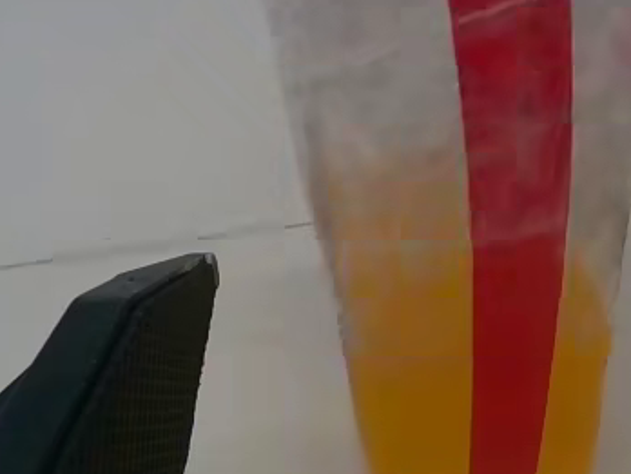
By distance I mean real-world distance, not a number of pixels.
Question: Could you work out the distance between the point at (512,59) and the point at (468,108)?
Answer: 0.8 cm

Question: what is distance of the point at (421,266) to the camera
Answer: 9.5 cm

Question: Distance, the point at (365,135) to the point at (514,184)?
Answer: 2.0 cm

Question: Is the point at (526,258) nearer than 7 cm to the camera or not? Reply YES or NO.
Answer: NO

